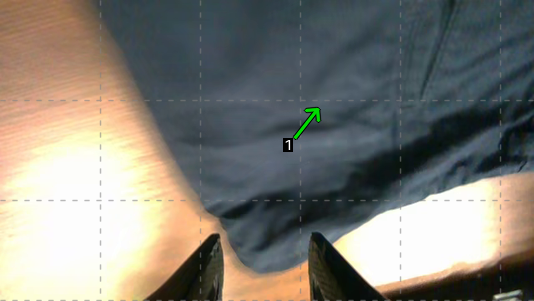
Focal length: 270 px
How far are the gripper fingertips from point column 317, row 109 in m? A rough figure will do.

0.09

